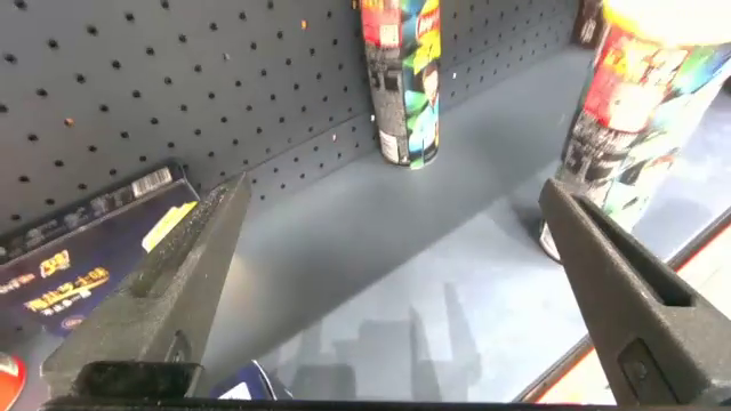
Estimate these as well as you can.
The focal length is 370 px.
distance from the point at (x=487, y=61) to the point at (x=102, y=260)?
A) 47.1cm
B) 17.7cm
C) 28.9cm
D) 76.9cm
A) 47.1cm

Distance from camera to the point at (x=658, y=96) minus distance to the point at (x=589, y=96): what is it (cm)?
-2.9cm

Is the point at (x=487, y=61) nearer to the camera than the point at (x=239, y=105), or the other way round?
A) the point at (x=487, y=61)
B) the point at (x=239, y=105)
B) the point at (x=239, y=105)

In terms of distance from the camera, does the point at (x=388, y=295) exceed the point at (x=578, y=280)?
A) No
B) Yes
B) Yes

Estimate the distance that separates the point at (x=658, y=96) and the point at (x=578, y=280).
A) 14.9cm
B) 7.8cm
A) 14.9cm

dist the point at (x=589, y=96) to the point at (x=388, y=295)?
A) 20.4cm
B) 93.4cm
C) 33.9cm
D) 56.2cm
A) 20.4cm

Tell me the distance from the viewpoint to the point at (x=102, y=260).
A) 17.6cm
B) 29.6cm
B) 29.6cm

